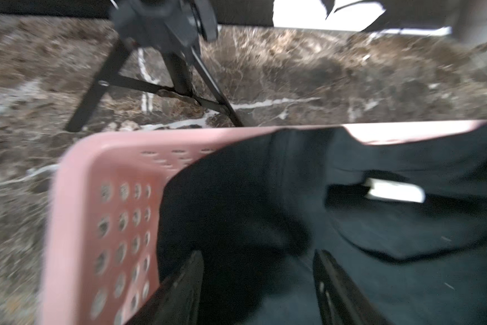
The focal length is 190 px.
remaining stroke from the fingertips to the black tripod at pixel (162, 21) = 5 cm
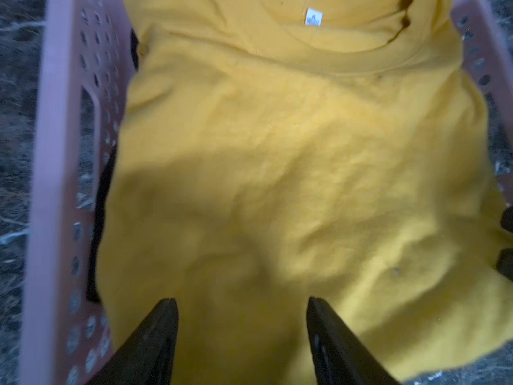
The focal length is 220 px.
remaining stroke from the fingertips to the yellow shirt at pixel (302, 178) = 5 cm
